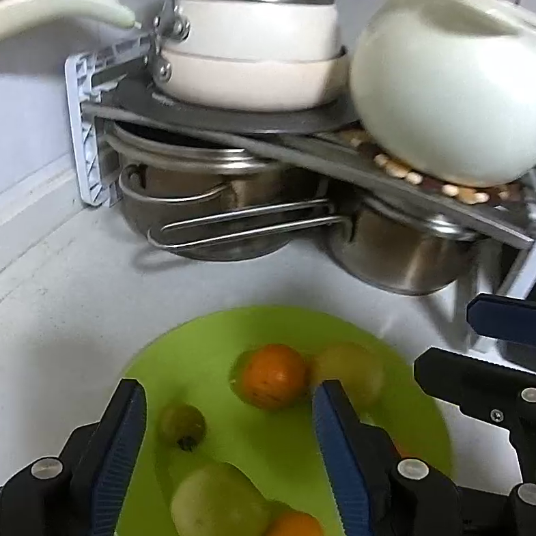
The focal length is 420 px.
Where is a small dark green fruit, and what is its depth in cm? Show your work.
Pixel: (183, 424)
Edges: (159, 427), (206, 427)
Span in the image = 206 − 159 = 47 px
True span ≈ 2.8 cm
Depth = focal length × true span ÷ span in the image = 420 × 2.8 ÷ 47 = 25.0 cm
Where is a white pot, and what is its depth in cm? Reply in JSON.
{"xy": [251, 38], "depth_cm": 26.3}
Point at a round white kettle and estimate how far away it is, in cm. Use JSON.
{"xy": [453, 93], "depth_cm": 19.8}
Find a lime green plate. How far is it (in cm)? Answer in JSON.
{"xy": [193, 359], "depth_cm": 28.5}
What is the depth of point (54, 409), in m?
0.26
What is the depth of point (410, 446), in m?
0.24
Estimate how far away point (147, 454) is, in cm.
23.4
